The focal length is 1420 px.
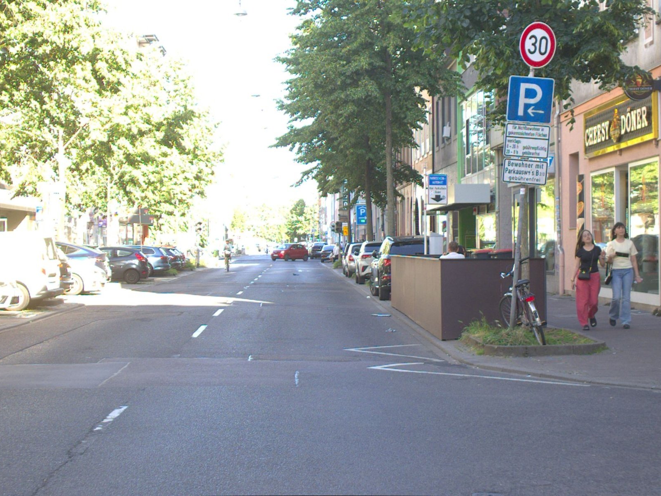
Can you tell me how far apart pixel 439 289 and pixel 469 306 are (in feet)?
8.24

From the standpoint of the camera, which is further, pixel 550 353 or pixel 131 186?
pixel 131 186

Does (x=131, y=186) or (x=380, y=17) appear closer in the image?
(x=380, y=17)

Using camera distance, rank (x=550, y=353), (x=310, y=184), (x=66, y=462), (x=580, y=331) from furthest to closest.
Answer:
(x=310, y=184)
(x=580, y=331)
(x=550, y=353)
(x=66, y=462)

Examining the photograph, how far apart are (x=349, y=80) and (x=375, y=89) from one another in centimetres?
97

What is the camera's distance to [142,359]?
1920 centimetres

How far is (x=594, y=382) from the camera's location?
1606 centimetres

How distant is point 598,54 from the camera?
19117mm

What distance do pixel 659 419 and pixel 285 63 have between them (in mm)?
36762

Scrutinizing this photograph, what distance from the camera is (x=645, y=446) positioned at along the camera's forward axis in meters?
11.0

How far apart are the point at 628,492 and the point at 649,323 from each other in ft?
54.1

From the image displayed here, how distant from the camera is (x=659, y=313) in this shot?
1049 inches

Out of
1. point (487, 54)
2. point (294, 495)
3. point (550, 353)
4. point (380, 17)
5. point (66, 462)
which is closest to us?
point (294, 495)

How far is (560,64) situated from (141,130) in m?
31.3

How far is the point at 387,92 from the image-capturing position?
146 ft

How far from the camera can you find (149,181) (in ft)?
190

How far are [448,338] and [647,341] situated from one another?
322 centimetres

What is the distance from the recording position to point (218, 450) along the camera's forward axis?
1071 centimetres

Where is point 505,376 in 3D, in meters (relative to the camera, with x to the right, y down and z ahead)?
(2.12, 1.55, 17.18)

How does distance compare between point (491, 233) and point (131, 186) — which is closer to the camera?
point (491, 233)

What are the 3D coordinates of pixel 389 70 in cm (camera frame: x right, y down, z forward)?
(189, -564, 4544)

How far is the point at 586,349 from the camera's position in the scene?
63.9 feet

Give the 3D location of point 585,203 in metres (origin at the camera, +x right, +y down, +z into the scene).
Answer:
(6.06, -1.06, 33.71)
